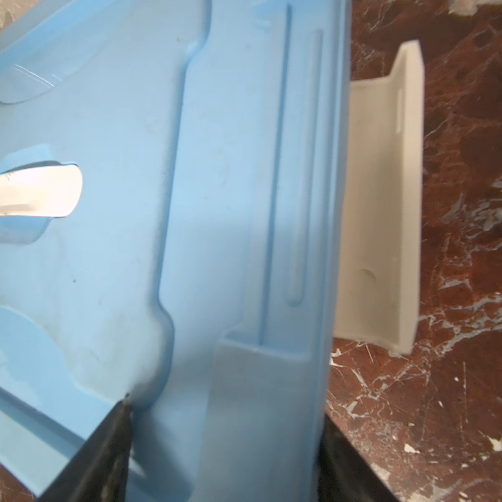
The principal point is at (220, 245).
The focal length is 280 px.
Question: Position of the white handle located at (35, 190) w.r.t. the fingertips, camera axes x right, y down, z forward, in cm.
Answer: (-9.1, -8.1, 5.3)

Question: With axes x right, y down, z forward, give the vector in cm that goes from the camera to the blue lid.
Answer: (-1.7, 1.4, 9.7)

